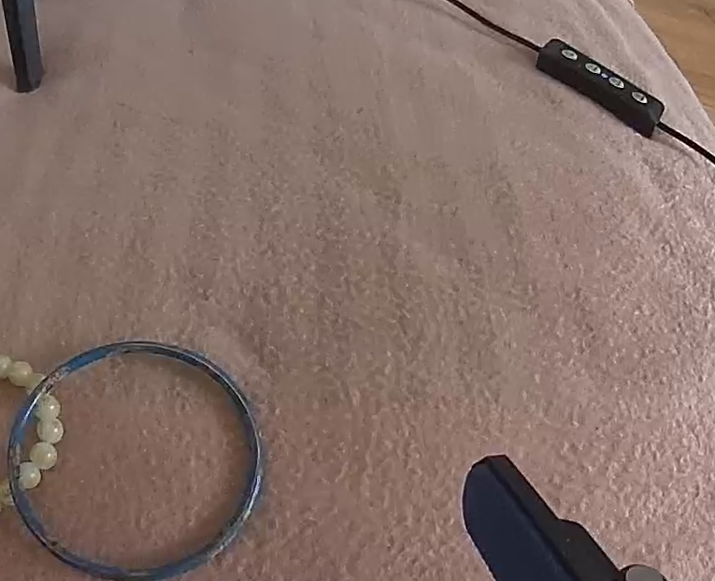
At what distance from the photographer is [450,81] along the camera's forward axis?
0.830 ft

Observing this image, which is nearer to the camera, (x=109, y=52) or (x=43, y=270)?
(x=43, y=270)

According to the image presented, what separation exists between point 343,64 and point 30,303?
173 millimetres

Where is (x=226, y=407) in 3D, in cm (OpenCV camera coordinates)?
(-3.7, 3.4, 15.9)

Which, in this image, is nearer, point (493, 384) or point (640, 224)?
point (493, 384)

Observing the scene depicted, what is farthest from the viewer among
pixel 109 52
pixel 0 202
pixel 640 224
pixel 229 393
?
pixel 109 52

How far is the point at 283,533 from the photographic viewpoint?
142mm

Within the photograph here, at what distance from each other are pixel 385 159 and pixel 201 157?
0.234ft

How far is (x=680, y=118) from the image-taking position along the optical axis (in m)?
0.267

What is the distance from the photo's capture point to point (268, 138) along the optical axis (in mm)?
221

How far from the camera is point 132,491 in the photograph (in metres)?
0.142

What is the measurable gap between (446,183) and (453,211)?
0.014 m

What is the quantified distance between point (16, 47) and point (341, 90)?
163 millimetres

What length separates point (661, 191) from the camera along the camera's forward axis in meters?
0.230

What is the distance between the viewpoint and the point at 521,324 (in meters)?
0.184

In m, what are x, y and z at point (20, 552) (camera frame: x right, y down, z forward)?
(-0.089, 0.074, 0.126)

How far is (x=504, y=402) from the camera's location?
169 millimetres

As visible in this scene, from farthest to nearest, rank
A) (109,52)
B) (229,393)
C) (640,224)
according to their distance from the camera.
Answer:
(109,52)
(640,224)
(229,393)

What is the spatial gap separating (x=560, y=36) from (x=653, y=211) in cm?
13.0

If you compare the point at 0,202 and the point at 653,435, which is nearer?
the point at 653,435

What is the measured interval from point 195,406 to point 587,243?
0.151 metres

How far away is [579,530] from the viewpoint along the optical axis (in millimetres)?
86

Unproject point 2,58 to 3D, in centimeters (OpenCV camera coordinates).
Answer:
(-18.5, -12.8, 24.8)
